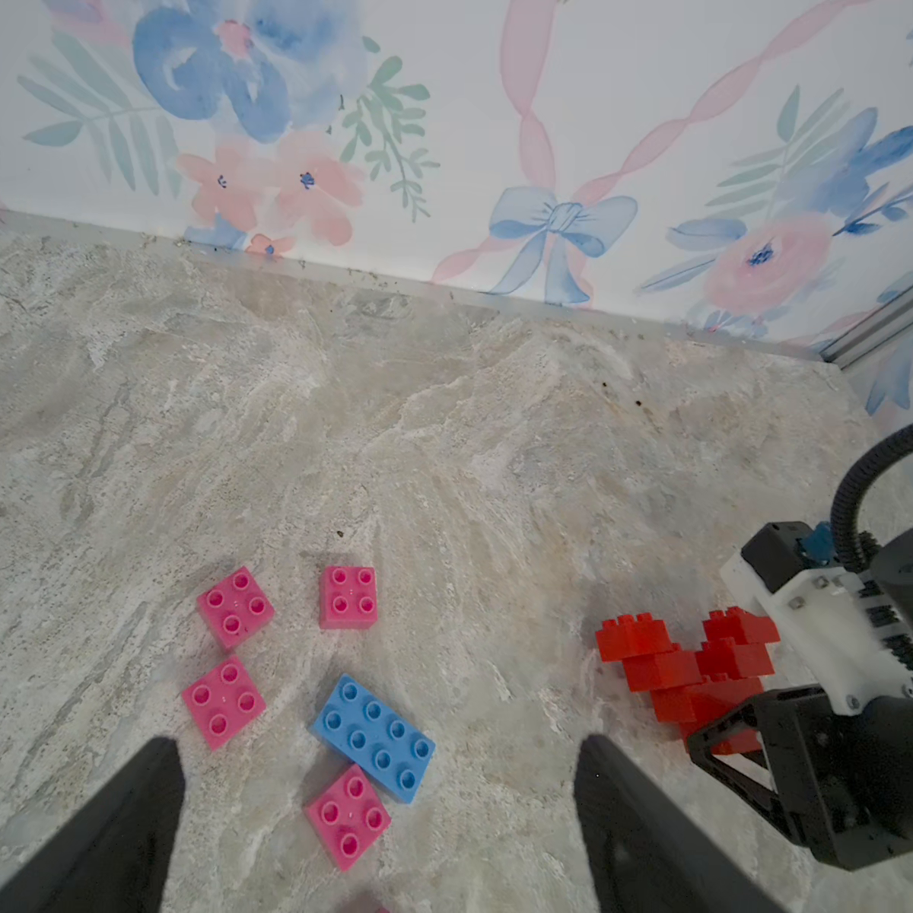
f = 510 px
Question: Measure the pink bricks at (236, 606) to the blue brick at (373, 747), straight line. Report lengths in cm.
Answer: 10.2

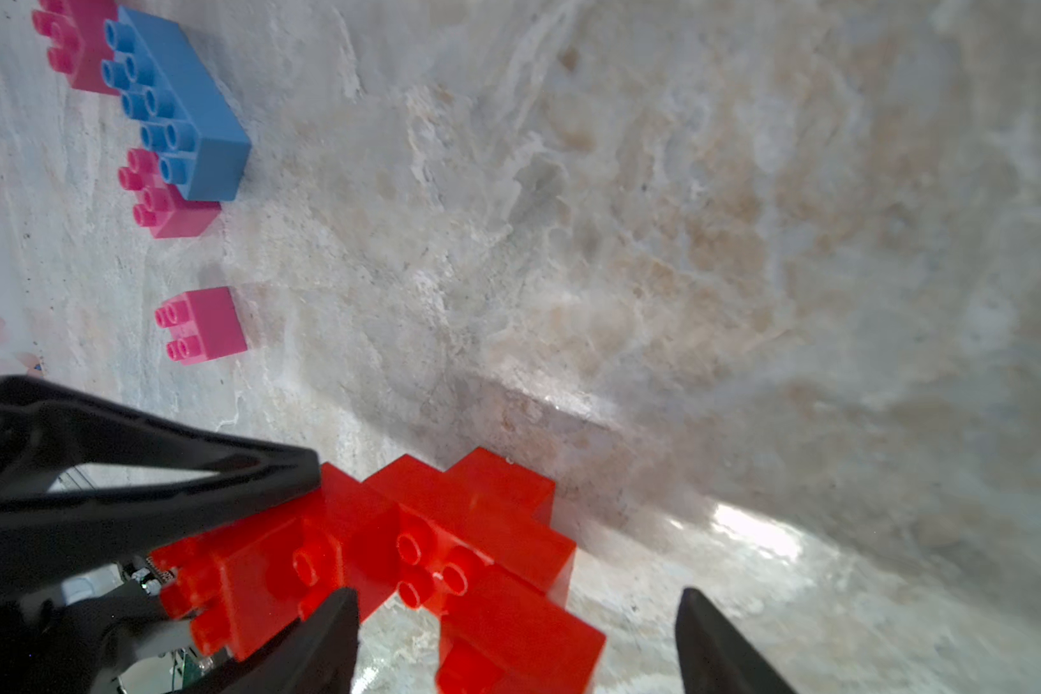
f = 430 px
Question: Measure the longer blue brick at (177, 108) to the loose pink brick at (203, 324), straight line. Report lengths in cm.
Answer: 8.6

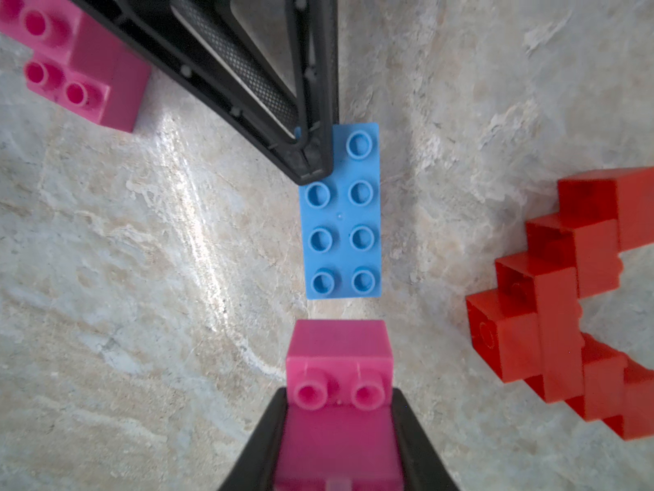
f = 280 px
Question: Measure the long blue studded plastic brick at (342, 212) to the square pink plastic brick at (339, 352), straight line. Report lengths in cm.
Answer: 4.9

